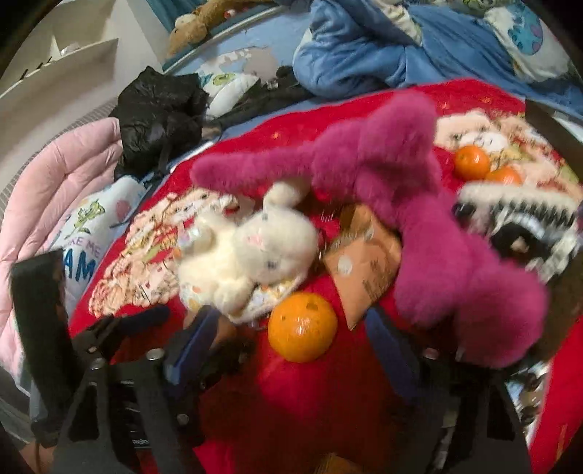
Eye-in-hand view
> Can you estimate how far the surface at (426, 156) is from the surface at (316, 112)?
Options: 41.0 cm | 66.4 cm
41.0 cm
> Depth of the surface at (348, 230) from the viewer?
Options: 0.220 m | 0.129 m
0.129 m
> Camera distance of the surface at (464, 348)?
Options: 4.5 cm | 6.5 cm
6.5 cm
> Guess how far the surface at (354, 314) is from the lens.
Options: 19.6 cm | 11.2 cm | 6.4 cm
11.2 cm
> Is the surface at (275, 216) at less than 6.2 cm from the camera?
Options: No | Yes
No
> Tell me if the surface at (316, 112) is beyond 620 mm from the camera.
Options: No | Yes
No
